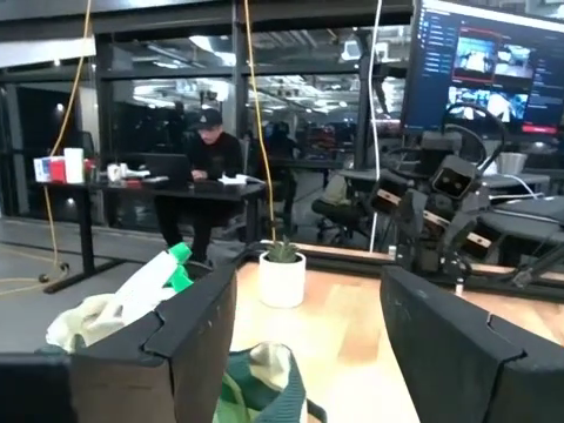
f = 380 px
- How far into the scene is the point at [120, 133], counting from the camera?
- Close to 155.6 inches.
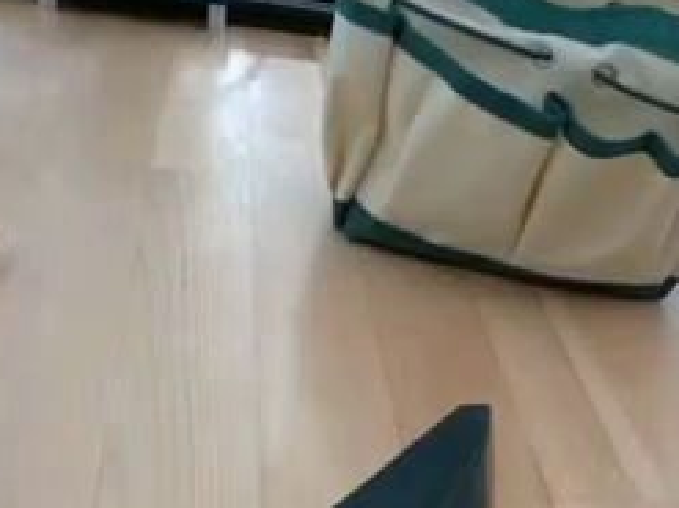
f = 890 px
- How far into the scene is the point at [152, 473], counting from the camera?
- Close to 11.5 inches.
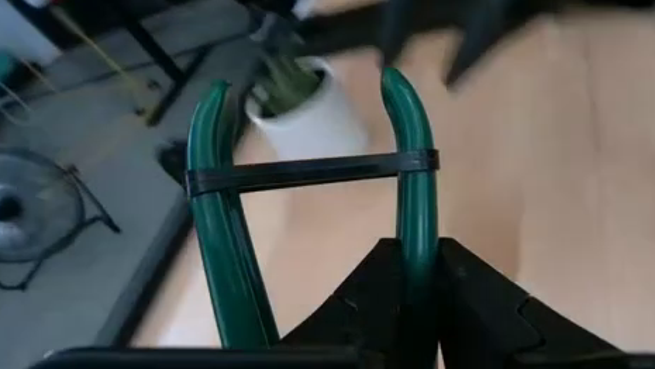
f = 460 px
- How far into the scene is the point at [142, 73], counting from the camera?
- Close to 132.4 inches.
